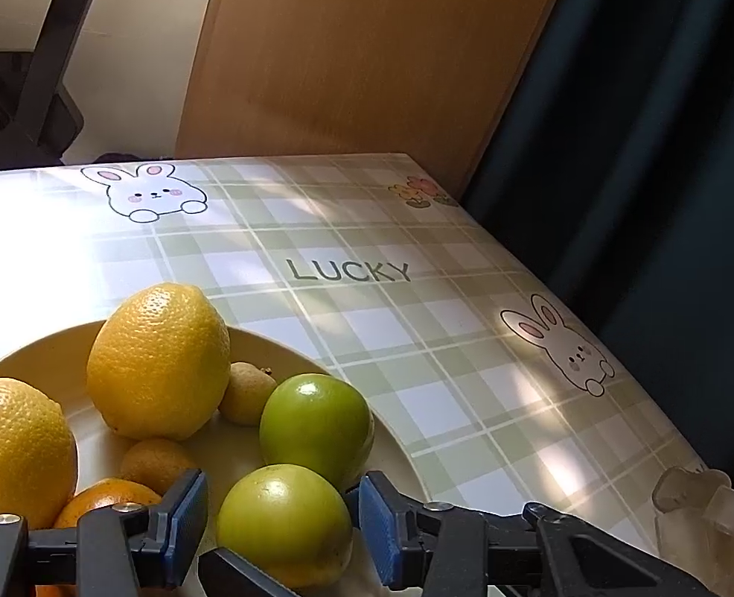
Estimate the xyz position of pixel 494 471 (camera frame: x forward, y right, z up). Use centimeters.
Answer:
(27.1, 6.7, -8.6)

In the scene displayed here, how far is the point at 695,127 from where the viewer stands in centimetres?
39.4

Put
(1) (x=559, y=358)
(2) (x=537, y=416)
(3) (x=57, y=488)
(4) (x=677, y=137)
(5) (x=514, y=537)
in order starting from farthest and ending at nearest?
(4) (x=677, y=137) → (1) (x=559, y=358) → (2) (x=537, y=416) → (3) (x=57, y=488) → (5) (x=514, y=537)

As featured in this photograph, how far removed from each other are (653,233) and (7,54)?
94.4 centimetres

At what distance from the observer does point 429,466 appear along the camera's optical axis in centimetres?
25.8

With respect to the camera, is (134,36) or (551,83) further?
(134,36)

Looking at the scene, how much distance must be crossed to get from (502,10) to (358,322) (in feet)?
1.176

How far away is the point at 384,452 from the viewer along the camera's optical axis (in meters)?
0.224

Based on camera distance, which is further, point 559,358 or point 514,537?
point 559,358

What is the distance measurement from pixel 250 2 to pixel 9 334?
37.9cm

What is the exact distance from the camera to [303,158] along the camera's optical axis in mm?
486

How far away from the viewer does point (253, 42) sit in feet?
1.581

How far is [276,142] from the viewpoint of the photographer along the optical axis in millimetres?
555

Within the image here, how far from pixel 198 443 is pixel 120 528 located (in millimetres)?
133

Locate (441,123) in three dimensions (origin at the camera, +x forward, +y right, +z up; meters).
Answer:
(0.552, 0.079, 0.179)

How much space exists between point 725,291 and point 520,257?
0.778 ft

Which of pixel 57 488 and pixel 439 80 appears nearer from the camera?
pixel 57 488

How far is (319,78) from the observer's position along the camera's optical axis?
0.514 metres

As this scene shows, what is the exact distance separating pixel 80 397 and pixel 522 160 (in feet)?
1.583

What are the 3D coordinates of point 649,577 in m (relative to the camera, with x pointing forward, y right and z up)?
(0.072, 0.047, -0.042)

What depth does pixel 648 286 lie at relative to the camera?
1.391 feet

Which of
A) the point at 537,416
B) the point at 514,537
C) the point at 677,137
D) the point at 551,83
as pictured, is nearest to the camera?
the point at 514,537

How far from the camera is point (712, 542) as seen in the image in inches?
9.88
